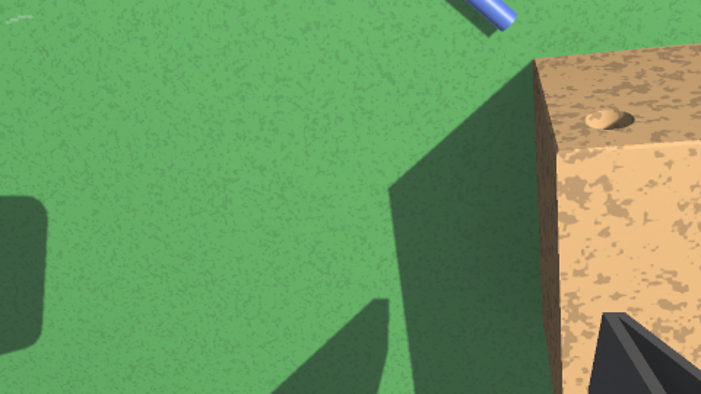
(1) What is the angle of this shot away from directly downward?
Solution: About 30°.
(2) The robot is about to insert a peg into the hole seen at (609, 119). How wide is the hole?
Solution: About 0.8 cm.
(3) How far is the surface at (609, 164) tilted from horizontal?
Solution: About 0°.
